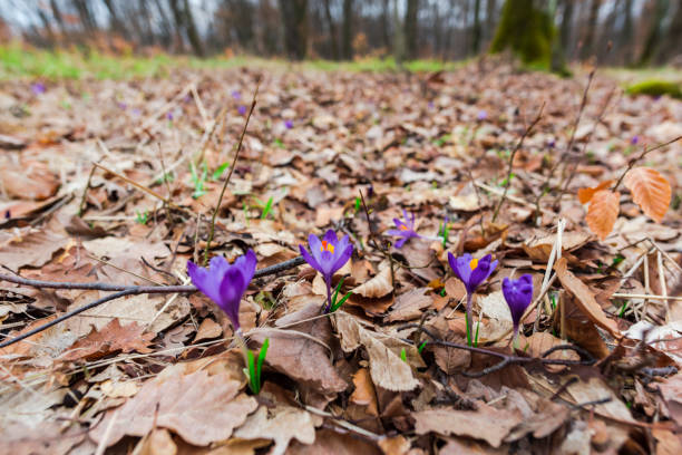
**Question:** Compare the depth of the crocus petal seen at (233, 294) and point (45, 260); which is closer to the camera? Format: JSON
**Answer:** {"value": "crocus petal seen at (233, 294)"}

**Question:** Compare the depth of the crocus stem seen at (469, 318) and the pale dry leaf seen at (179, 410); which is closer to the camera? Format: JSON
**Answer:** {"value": "pale dry leaf"}

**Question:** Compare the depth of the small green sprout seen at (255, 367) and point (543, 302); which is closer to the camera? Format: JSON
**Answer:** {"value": "small green sprout seen at (255, 367)"}

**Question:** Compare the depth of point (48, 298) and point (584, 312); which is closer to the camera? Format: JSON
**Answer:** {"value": "point (584, 312)"}

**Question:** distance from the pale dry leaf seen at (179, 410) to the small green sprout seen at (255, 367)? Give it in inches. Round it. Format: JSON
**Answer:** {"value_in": 2}

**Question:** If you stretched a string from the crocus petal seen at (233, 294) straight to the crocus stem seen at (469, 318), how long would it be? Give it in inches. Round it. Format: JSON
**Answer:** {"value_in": 6}

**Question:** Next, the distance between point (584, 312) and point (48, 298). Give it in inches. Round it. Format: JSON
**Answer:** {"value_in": 15}

